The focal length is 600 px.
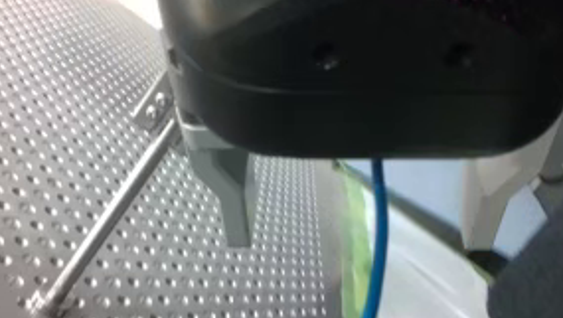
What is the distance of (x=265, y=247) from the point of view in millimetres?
496

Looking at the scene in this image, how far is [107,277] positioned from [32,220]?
5.2cm

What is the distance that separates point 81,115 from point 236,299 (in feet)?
0.66

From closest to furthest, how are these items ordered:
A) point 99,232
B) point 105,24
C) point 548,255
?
1. point 99,232
2. point 105,24
3. point 548,255

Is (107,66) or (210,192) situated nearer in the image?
(210,192)

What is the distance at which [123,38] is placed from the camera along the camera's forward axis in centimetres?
74.4

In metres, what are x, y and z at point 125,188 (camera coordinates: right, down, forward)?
(-0.070, 0.013, 0.273)

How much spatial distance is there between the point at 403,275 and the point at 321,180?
16.8 centimetres

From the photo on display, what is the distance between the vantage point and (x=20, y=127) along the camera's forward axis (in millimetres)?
418

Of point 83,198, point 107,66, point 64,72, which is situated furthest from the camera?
point 107,66

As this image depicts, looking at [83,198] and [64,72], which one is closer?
[83,198]

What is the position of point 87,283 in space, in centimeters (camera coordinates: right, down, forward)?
(-10.4, 6.7, 32.6)

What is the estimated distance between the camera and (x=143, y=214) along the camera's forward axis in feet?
1.37

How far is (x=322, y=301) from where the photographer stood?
1.572 feet

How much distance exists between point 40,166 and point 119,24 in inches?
16.93

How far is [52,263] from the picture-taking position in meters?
0.32

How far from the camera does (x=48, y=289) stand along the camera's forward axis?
0.978 ft

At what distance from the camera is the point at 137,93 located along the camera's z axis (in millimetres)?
611

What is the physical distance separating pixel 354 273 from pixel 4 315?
0.36 m

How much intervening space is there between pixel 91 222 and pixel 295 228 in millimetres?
243

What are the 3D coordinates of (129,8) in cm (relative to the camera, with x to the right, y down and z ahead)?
(-21.5, -21.2, 88.5)

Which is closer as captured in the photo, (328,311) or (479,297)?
(328,311)

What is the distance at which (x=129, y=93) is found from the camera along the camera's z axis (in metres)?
0.60
